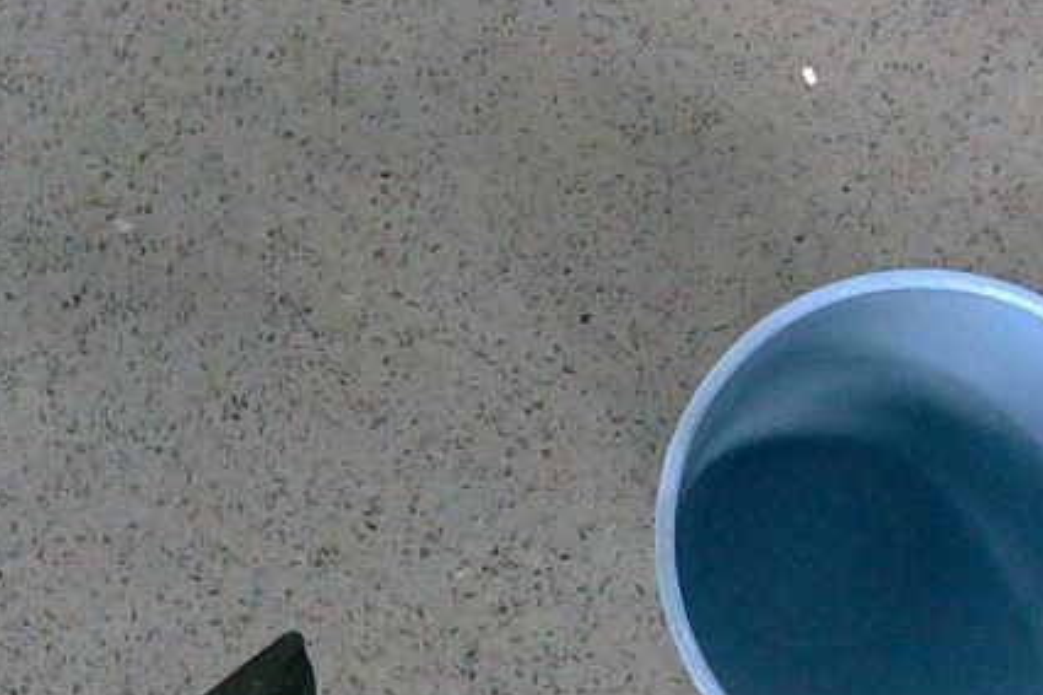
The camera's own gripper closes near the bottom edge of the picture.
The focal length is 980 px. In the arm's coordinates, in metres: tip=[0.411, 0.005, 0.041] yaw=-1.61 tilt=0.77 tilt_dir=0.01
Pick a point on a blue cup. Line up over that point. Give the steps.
Blue cup: pixel (928, 524)
Going straight down, the gripper lands at: (687, 679)
Error right in the image: about 0.062 m
Error up in the image: about 0.040 m
Image right, in the arm's axes = (cos(yaw), sin(yaw)) = (cos(-1.61), sin(-1.61)) = (-0.039, -0.999)
Image up, in the arm's axes = (-sin(yaw), cos(yaw)) = (0.999, -0.039)
Move = error right * image right + error up * image up = 0.062 * (-0.039, -0.999) + 0.040 * (0.999, -0.039) = (0.038, -0.063) m
Target = tip + move = (0.411, 0.005) + (0.038, -0.063) = (0.449, -0.058) m
Distance to move = sqrt(0.038^2 + (-0.063)^2) = 0.074 m
Lined up before moving (within 0.02 m)? 0.074 >= 0.02, so no
